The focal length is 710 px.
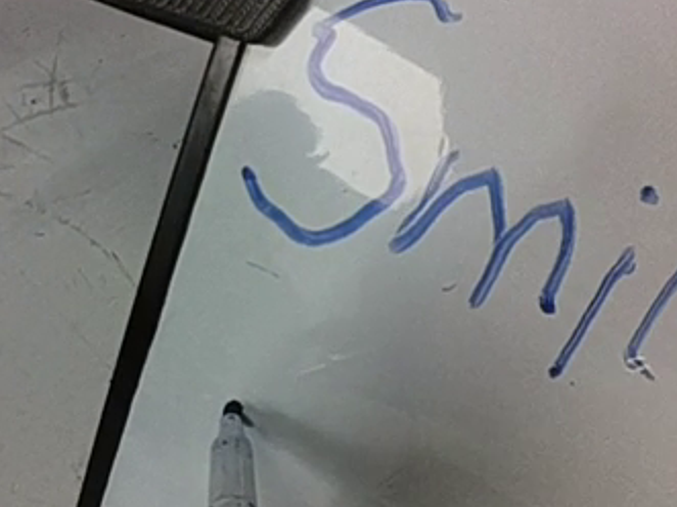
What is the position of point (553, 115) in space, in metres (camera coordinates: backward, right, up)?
(-0.114, 0.036, 0.023)

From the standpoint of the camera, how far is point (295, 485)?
0.461ft

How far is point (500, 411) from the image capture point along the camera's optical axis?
127 millimetres

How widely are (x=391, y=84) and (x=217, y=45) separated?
0.03 meters

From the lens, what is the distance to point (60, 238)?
10.64 inches

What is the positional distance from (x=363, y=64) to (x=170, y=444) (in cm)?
8.9

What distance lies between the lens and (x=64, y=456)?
0.22 metres

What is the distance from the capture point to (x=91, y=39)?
0.35 m

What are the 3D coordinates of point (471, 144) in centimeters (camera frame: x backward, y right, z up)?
(-11.8, 2.3, 1.8)

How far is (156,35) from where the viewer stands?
35.6 centimetres

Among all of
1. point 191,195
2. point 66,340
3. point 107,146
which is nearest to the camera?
point 191,195

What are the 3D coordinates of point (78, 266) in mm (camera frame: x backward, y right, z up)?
(-264, -102, -5)

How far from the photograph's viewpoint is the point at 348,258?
12.7 cm

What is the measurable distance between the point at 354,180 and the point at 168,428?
0.07 metres

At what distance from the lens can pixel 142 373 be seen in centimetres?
14.3

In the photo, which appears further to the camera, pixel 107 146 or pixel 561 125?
pixel 107 146

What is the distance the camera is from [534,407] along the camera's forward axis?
125 mm

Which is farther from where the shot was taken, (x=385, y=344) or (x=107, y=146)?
(x=107, y=146)

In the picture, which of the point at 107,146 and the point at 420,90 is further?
the point at 107,146

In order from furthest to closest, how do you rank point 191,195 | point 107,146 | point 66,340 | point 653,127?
point 107,146 → point 66,340 → point 191,195 → point 653,127

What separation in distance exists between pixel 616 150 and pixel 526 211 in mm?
19
